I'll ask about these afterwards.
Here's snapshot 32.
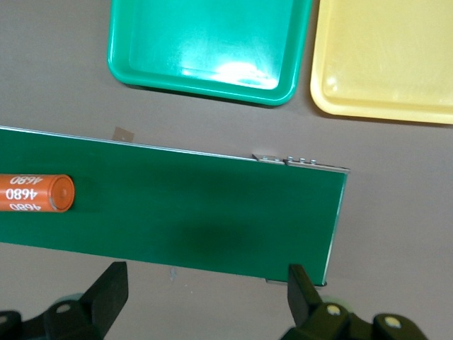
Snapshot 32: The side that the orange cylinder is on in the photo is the left.
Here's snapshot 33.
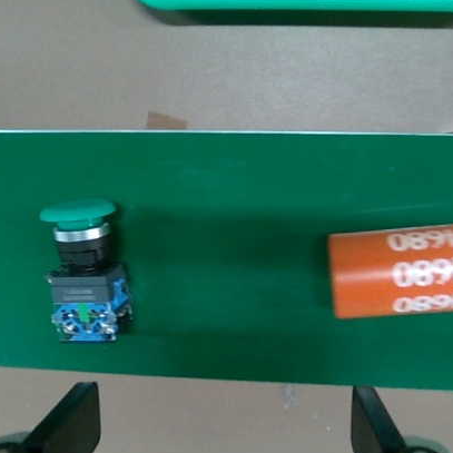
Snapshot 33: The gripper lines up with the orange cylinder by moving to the right.
